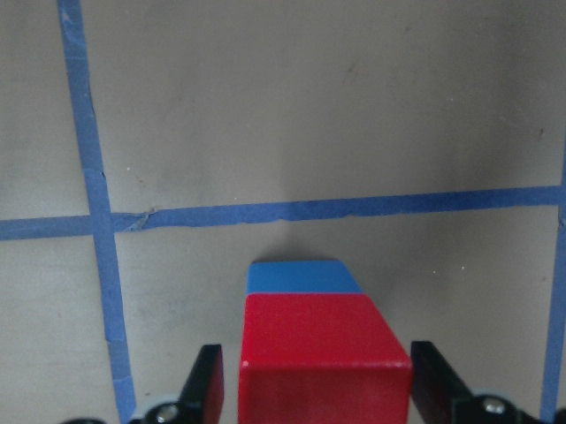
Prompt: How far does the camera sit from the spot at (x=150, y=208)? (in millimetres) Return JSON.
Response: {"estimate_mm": 201}

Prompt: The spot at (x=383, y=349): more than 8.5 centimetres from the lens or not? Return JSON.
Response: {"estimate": true}

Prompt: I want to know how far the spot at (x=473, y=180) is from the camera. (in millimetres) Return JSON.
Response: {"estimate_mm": 208}

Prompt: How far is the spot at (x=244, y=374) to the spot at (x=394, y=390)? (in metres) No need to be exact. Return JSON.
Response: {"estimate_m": 0.05}

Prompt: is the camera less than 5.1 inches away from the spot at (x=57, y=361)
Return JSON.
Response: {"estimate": false}

